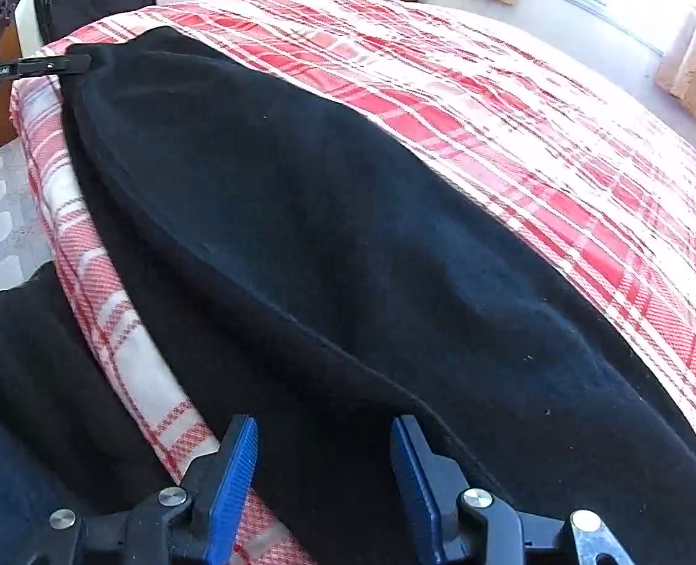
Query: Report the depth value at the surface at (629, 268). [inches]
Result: 8.2
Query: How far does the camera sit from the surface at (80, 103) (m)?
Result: 0.205
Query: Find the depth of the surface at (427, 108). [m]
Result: 0.294
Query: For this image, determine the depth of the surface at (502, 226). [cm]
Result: 18.9
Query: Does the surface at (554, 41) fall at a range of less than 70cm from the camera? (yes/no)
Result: no
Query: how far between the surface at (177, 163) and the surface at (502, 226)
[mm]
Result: 176
